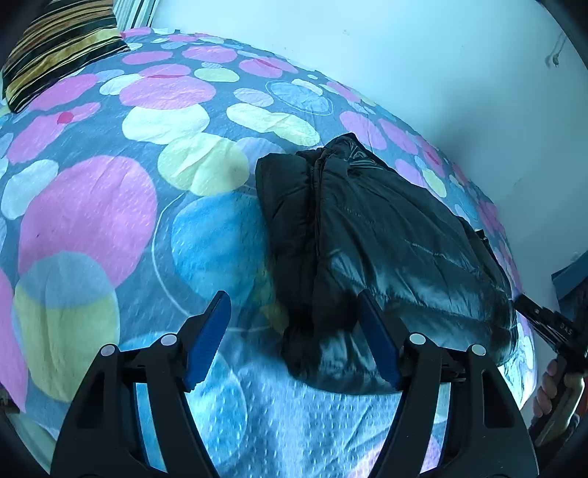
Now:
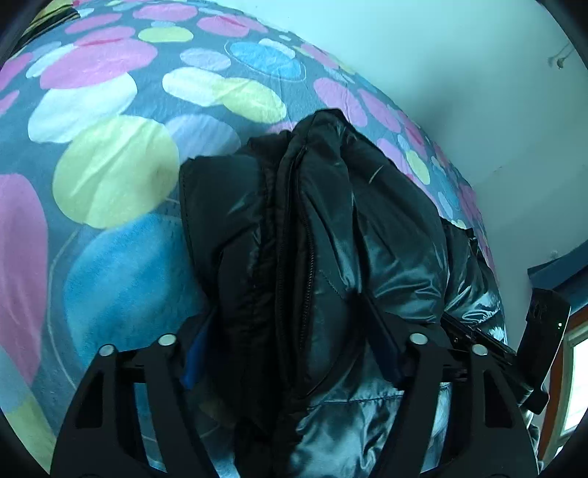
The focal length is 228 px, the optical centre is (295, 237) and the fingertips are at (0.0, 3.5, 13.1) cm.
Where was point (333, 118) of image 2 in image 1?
[348, 138]
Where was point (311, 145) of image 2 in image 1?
[333, 154]
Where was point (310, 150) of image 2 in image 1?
[336, 157]
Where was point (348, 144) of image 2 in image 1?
[358, 157]
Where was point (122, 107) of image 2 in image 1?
[202, 128]
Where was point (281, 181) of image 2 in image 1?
[316, 172]
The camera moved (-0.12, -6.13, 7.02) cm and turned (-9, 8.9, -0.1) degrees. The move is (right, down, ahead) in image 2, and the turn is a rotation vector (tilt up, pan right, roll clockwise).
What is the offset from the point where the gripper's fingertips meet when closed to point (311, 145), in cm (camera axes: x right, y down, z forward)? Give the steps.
In image 1: (333, 154)
Lens distortion: too large to triangulate
Estimated depth ≈ 13.7 cm
Right of the camera ≈ 1.0 cm
Down from the camera ≈ -5.9 cm
From the fingertips = (right, down, depth) - fingertips = (1.0, -5.9, 13.7) - (0.0, 3.5, 13.1) = (1.0, -9.4, 0.6) cm
Between the fingers? no
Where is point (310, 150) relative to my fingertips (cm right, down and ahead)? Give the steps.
In image 1: (336, 157)
Lens distortion: too large to triangulate
Estimated depth ≈ 13.3 cm
Right of the camera ≈ 0.9 cm
Down from the camera ≈ -5.4 cm
From the fingertips = (right, down, depth) - fingertips = (0.9, -5.4, 13.3) - (0.0, 3.5, 13.1) = (0.9, -8.9, 0.2) cm
Between the fingers? no
